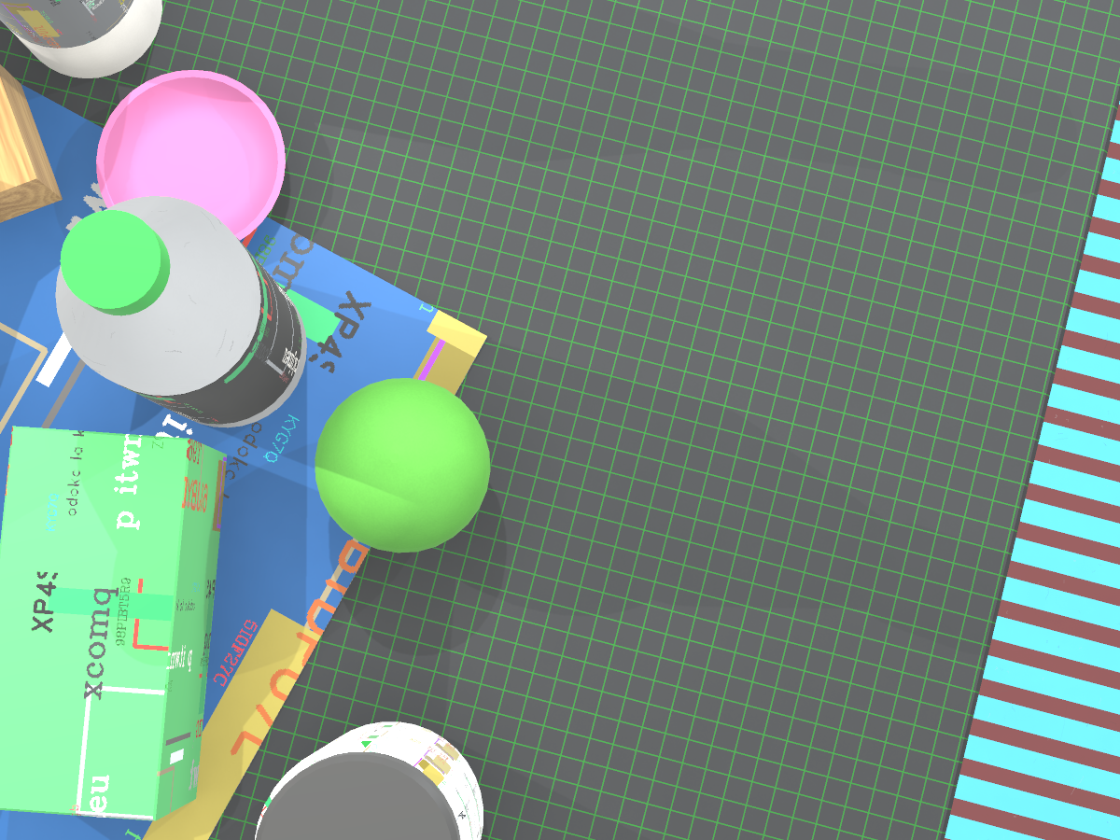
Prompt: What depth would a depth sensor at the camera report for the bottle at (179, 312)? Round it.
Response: 55 centimetres.

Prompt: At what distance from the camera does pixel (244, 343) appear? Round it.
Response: 59 centimetres.

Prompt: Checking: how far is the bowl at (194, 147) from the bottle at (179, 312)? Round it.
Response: 18 centimetres.

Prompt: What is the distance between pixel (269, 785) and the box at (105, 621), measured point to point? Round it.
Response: 11 centimetres.

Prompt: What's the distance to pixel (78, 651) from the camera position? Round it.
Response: 63 centimetres.

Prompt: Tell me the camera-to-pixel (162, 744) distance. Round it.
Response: 62 centimetres.

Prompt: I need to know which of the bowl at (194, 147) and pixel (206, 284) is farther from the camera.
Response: The bowl at (194, 147).

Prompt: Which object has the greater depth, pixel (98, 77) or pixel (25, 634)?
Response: Pixel (98, 77).

